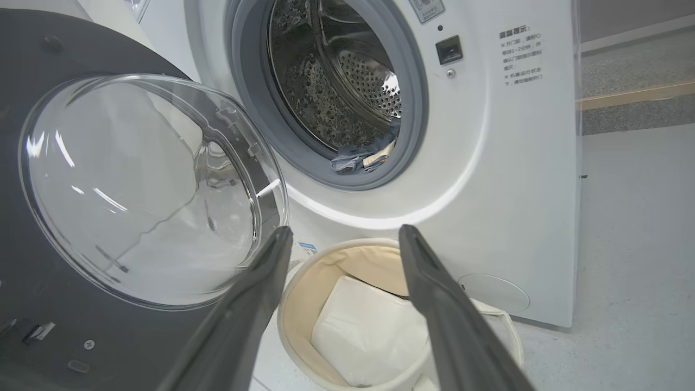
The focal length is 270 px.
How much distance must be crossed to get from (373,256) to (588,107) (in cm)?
75.1

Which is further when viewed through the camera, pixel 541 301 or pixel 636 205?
pixel 636 205

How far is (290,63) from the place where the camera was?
0.60 metres

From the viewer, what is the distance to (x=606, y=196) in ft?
1.96

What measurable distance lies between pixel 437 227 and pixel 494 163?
0.15 metres

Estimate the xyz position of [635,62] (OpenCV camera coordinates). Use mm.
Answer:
(863, -395, 741)

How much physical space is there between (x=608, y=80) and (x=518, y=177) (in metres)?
0.79

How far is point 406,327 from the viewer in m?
0.49

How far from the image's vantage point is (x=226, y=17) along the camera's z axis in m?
0.38

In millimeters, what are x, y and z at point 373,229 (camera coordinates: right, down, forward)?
(54, 67, 516)

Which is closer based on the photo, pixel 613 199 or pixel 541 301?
pixel 541 301

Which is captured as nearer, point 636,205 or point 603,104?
point 636,205

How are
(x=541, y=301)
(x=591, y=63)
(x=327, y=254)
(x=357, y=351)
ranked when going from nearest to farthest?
(x=541, y=301), (x=357, y=351), (x=327, y=254), (x=591, y=63)

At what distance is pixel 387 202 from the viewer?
1.562 feet

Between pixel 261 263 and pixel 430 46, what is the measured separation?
0.921ft

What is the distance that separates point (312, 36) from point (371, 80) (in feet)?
0.61

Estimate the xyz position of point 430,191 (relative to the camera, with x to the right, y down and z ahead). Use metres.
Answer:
(0.128, -0.005, 0.401)

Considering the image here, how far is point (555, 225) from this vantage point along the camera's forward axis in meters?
0.31

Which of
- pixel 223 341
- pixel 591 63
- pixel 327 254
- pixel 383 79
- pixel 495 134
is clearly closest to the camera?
pixel 223 341

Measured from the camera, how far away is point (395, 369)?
448mm

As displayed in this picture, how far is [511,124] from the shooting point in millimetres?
262

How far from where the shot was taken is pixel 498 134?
0.28 meters

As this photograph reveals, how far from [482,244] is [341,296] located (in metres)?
0.31
